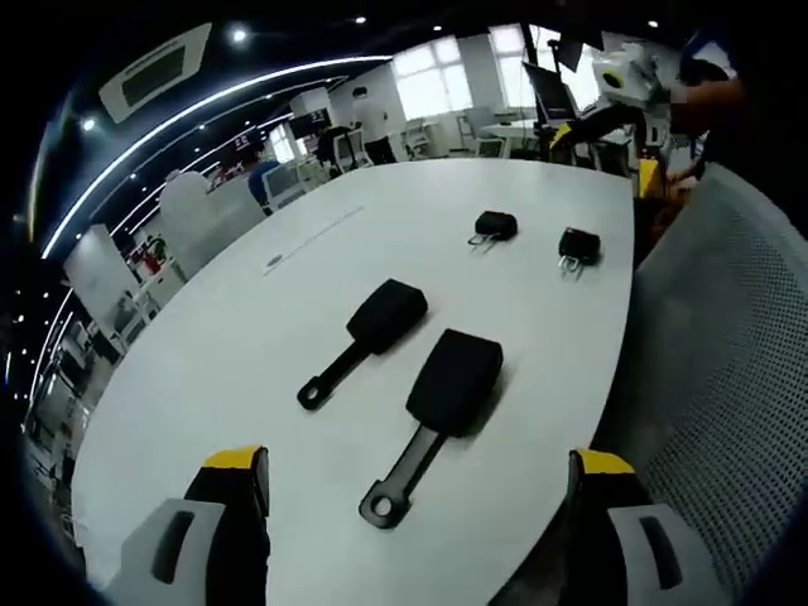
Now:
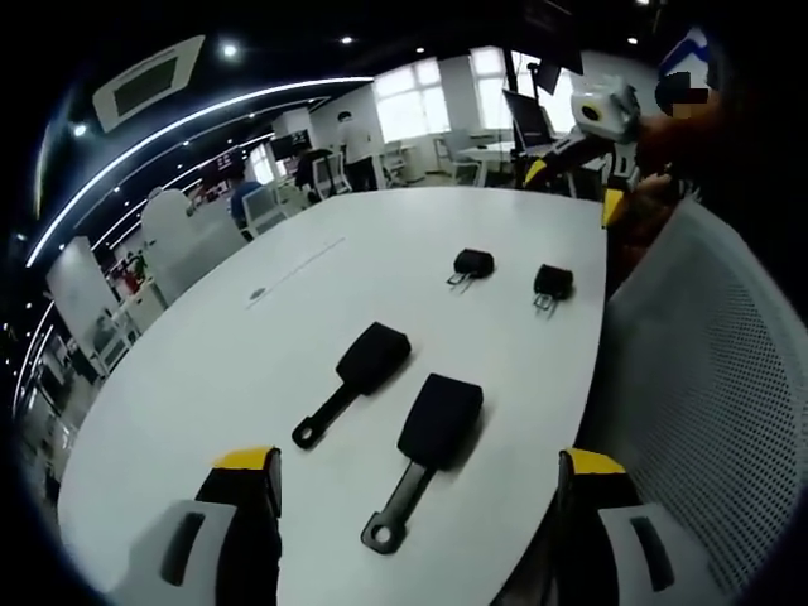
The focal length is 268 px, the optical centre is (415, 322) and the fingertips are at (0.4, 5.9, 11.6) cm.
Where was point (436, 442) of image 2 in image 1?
[448, 404]
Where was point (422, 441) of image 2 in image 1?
[433, 403]
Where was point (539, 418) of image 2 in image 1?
[565, 384]
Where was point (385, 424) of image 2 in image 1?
[395, 382]
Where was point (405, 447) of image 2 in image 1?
[415, 409]
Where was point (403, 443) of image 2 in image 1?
[412, 404]
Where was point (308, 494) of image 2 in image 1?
[308, 459]
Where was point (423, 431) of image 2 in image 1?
[435, 392]
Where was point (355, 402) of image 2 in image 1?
[365, 361]
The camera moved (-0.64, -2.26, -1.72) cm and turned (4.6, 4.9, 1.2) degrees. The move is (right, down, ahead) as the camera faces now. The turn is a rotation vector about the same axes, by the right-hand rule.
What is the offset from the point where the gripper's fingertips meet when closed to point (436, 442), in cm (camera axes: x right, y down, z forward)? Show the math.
Match in image 1: (448, 404)
Lens distortion: too large to triangulate
Estimated depth ~ 18.8 cm
Right of the camera ~ 1.5 cm
Down from the camera ~ 9.0 cm
Offset = (right, down, depth) - fingertips = (1.5, 9.0, 18.8) - (0.4, 5.9, 11.6) = (1.1, 3.1, 7.2) cm
Would closing now pinch that exact spot? no
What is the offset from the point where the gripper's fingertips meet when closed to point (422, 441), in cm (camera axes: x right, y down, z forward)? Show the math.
Match in image 1: (433, 403)
Lens distortion: too large to triangulate
Estimated depth ~ 19.2 cm
Right of the camera ~ 0.5 cm
Down from the camera ~ 9.1 cm
Offset = (right, down, depth) - fingertips = (0.5, 9.1, 19.2) - (0.4, 5.9, 11.6) = (0.1, 3.2, 7.6) cm
Would closing now pinch that exact spot? no
